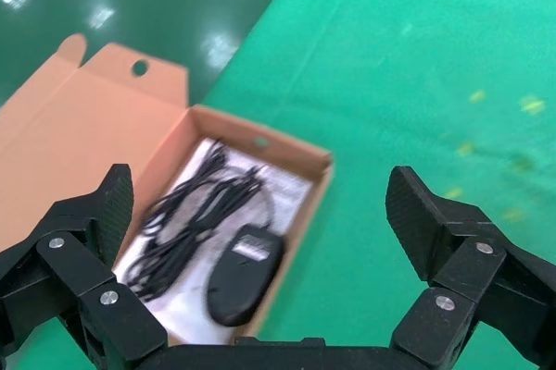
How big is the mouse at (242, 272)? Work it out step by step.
Physical span ≈ 9.9 cm
Edges: (216, 322), (267, 227)
Apparent span = √((267 - 216)² + (322 - 227)²) = 108 px
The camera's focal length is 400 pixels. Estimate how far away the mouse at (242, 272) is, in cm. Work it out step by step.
Distance from the camera = focal length × physical span / apparent span = 400 × 9.9 / 108 = 36.7 cm
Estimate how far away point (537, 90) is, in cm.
43.8
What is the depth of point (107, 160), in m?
0.446
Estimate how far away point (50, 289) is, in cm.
10.3
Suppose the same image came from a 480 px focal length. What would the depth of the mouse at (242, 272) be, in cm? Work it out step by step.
Distance from the camera = focal length × physical span / apparent span = 480 × 9.9 / 108 = 44.0 cm
